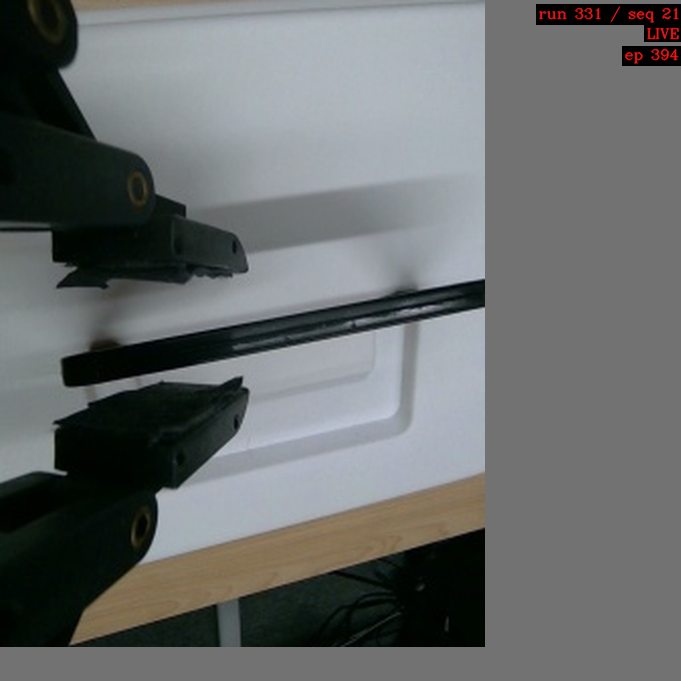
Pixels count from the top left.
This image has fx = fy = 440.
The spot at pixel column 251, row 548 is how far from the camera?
Approx. 0.40 metres.
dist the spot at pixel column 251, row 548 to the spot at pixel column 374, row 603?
Approx. 1.45 metres.
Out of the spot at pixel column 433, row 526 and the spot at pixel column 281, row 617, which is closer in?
The spot at pixel column 433, row 526.
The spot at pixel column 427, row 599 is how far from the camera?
Approx. 1.41 metres.
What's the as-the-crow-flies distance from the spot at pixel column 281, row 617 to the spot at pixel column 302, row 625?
Approx. 0.09 metres.
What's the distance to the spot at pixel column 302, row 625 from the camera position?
Approx. 1.52 metres.
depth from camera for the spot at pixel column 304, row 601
Approx. 1.48 metres.
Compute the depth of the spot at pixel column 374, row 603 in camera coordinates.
Approx. 1.56 metres.
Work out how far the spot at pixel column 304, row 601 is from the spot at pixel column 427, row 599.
Approx. 0.38 metres.
